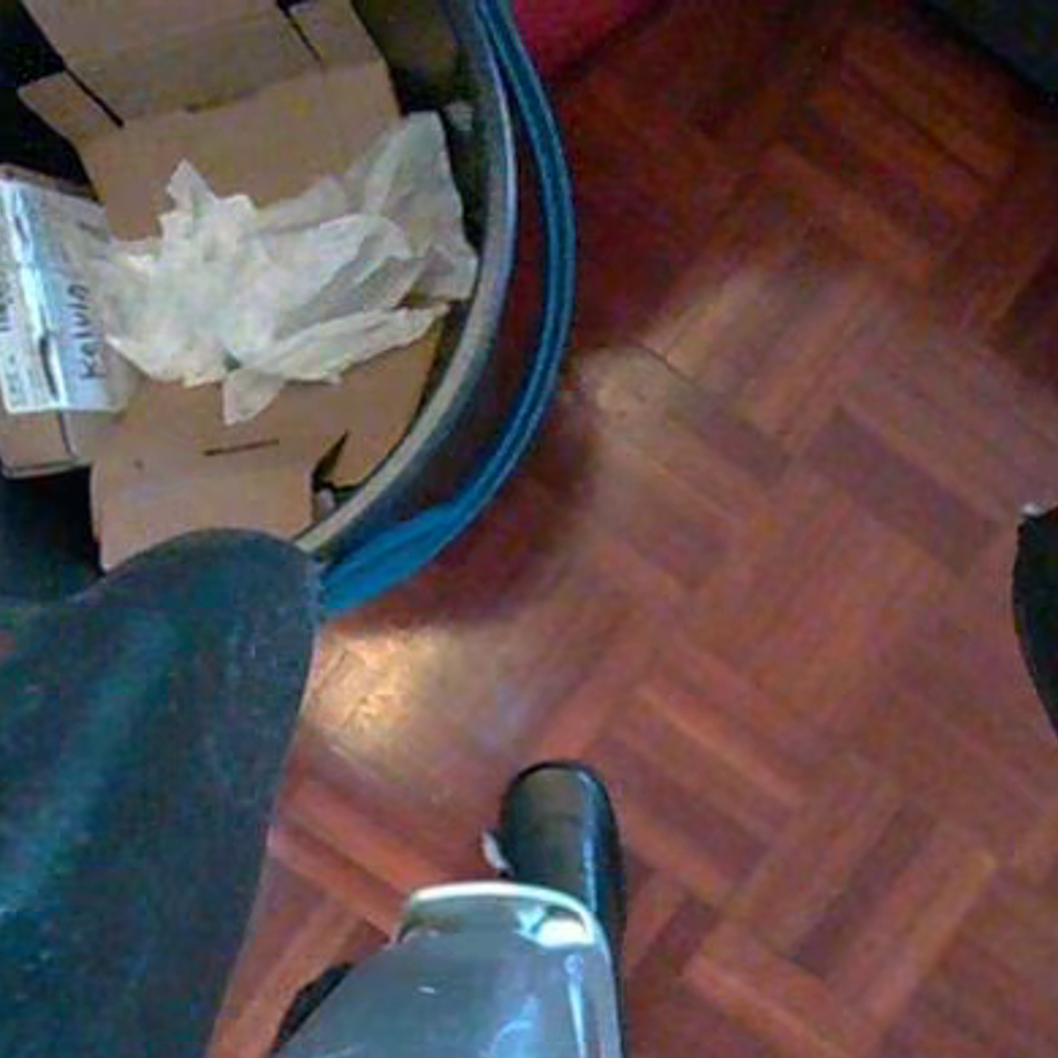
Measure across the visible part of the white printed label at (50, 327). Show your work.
Physical size ~ 9.6 cm
Edge pixels: (31, 186), (62, 411)
Apparent size = sqrt((62 - 31)**2 + (411 - 186)**2) = 227 px
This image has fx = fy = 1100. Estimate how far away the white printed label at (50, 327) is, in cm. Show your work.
Distance from the camera = focal length * physical size / apparent size = 1100 * 9.6 / 227 = 46.5 cm
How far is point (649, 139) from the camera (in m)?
0.629
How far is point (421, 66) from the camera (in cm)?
42.5
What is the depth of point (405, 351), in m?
0.476
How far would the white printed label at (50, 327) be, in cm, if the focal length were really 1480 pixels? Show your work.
Distance from the camera = focal length * physical size / apparent size = 1480 * 9.6 / 227 = 62.6 cm
